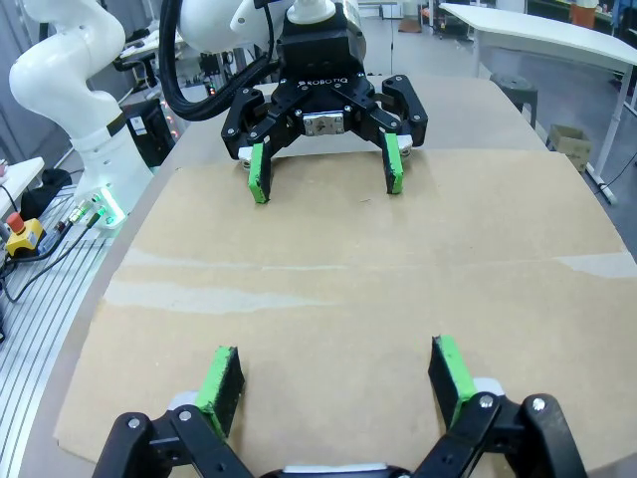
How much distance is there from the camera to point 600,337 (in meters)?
0.145

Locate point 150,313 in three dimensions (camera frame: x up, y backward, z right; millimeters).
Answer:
(-38, -189, -97)

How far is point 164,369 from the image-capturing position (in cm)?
16.3

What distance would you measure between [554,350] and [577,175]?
6.86 inches

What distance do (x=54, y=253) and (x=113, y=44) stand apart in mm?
430

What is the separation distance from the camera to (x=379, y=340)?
0.166 meters

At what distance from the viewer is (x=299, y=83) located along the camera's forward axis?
26.5cm

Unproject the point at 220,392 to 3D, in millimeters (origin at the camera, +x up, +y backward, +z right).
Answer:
(-53, -121, -36)

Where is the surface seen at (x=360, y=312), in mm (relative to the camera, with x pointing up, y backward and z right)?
(-32, -178, 21)

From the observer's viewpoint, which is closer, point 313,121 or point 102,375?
point 102,375

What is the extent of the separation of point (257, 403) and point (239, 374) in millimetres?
16

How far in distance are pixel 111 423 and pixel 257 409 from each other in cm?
7.7

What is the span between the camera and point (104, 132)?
514 mm

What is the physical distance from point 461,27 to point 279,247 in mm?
4748

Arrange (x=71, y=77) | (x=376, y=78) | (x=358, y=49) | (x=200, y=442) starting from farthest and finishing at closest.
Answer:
(x=376, y=78) → (x=71, y=77) → (x=358, y=49) → (x=200, y=442)

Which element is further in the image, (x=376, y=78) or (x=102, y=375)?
(x=376, y=78)

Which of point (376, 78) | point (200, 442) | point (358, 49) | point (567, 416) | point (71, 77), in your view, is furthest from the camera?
point (376, 78)

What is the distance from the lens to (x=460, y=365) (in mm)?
122

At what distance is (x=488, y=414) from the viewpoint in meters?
0.094

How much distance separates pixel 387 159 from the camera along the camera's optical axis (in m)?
0.232

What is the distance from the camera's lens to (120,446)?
0.084 m

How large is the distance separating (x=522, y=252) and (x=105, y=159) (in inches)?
24.98

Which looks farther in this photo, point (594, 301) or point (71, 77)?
point (71, 77)
